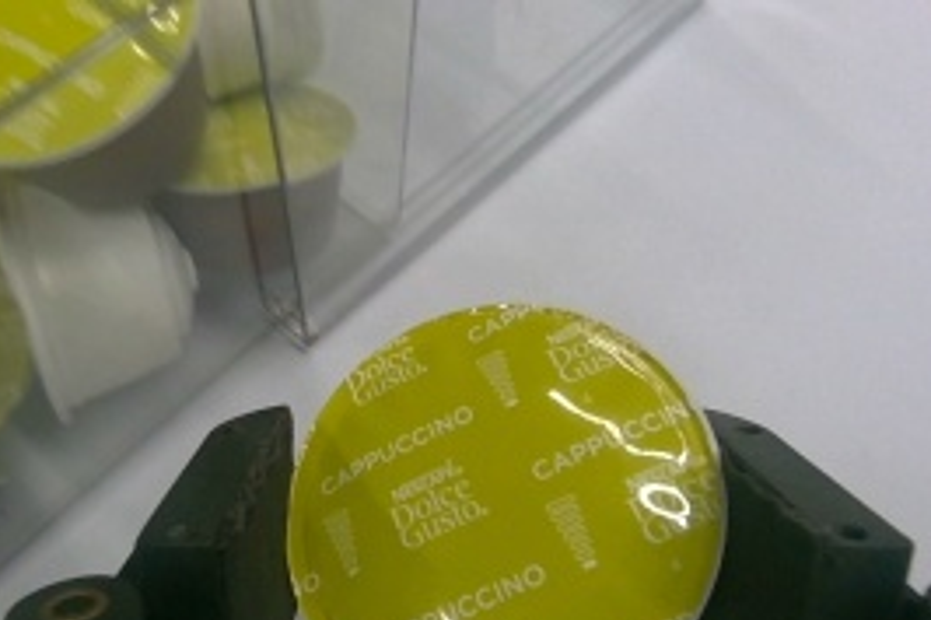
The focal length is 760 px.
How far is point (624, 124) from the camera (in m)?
0.232
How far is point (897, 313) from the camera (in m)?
0.211
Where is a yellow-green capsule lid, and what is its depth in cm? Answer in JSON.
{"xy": [505, 523], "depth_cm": 7.4}
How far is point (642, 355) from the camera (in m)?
0.077
